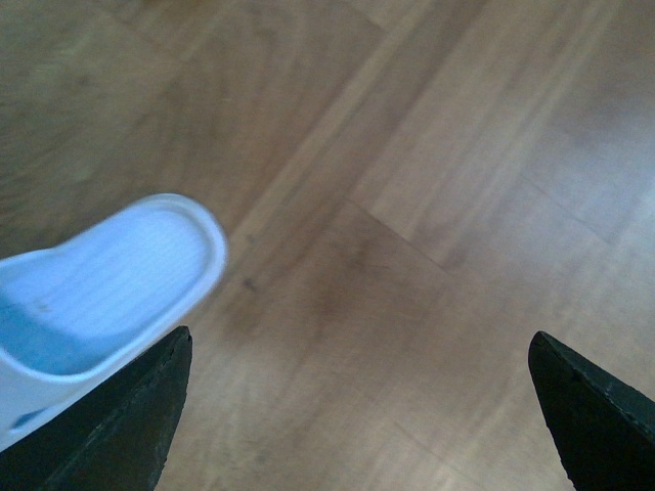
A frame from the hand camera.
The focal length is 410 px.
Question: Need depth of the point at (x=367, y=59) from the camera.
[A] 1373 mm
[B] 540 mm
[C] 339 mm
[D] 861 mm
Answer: [C]

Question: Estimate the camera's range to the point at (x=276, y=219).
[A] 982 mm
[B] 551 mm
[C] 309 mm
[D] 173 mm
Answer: [C]

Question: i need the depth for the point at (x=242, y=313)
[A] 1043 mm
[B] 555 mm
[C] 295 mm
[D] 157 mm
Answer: [C]

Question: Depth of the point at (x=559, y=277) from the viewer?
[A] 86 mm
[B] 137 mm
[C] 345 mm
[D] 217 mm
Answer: [C]

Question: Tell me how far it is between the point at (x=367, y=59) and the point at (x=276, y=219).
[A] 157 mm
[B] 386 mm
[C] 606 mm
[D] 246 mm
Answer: [A]

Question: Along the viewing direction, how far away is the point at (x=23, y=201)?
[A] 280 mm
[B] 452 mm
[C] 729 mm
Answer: [A]

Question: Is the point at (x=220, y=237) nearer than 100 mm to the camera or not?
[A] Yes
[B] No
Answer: [B]

